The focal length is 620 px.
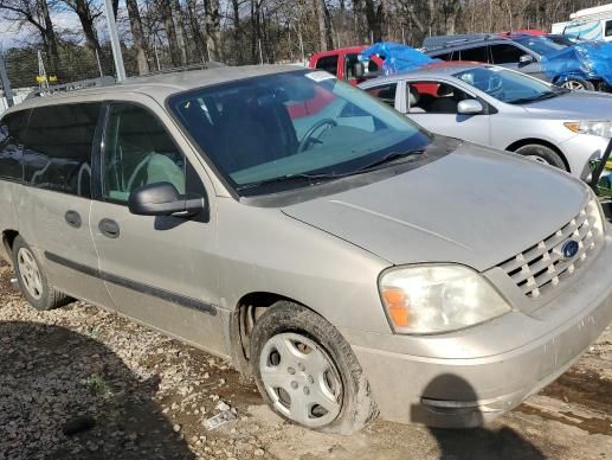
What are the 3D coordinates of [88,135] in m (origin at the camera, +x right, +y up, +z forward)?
(-1.41, 0.61, 3.98)

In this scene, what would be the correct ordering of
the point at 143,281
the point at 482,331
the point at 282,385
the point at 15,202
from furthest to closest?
the point at 15,202 → the point at 143,281 → the point at 282,385 → the point at 482,331

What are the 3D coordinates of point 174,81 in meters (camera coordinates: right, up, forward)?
(-0.82, 0.92, 3.84)

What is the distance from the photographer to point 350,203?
2.93 m

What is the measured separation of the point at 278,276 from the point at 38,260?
2.74m

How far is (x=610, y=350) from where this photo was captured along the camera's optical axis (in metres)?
3.59

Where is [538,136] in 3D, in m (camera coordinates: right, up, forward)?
(2.47, 0.99, 6.65)

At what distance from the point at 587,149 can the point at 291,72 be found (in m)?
3.72

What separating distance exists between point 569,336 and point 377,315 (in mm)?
825

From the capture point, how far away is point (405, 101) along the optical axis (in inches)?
306

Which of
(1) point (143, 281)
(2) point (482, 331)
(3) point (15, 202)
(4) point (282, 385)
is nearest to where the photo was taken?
(2) point (482, 331)

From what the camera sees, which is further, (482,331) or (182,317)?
(182,317)

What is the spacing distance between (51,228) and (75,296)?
551 millimetres

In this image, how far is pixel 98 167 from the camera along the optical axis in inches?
151

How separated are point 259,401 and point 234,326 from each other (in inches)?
22.5

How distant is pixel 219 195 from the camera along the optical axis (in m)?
3.12

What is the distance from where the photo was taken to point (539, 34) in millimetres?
18182

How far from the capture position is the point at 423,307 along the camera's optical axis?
98.5 inches

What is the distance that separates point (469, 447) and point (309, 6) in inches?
1453

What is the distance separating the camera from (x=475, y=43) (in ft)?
47.9

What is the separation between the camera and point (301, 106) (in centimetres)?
384

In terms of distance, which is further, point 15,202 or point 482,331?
point 15,202

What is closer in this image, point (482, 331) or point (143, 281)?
point (482, 331)
